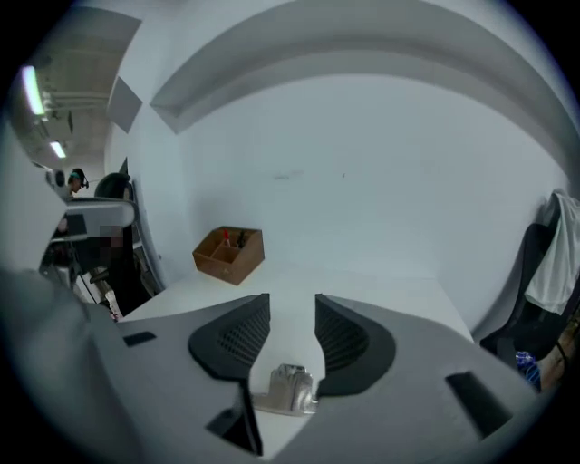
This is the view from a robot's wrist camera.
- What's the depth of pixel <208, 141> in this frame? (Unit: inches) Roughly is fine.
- 17 inches.
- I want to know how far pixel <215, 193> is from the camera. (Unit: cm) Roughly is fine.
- 50 centimetres.
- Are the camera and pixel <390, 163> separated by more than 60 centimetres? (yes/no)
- No.
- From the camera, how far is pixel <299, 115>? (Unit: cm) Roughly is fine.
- 31 centimetres.
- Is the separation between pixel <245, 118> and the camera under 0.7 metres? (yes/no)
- Yes.
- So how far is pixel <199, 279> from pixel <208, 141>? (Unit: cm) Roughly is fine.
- 52 centimetres.
